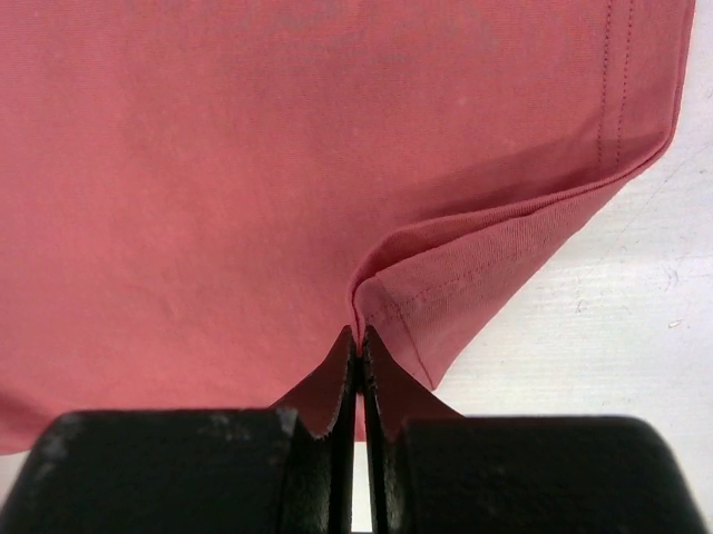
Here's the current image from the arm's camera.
### Any idea how far the red shirt at (279, 145) is from point (227, 125) in mm? Leave out the unit.
20

### How far does the camera sit from point (47, 130) in mm? Leave out the unit.
170

### Distance from point (85, 97) to point (47, 130) in mm? Leave out the unit.
23

